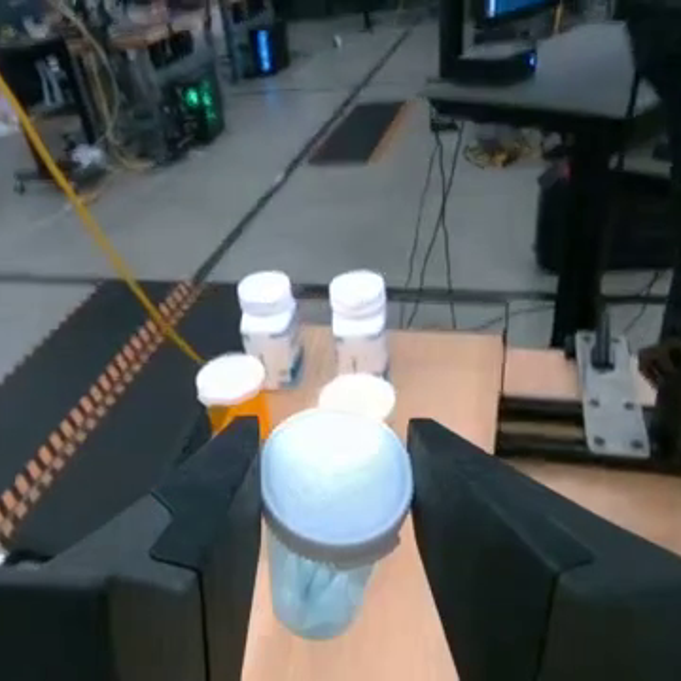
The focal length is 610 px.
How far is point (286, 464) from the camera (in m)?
0.098
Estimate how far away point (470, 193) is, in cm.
319.2
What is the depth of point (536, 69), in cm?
116.2
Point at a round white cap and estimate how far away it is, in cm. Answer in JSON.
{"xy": [358, 394], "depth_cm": 36.2}
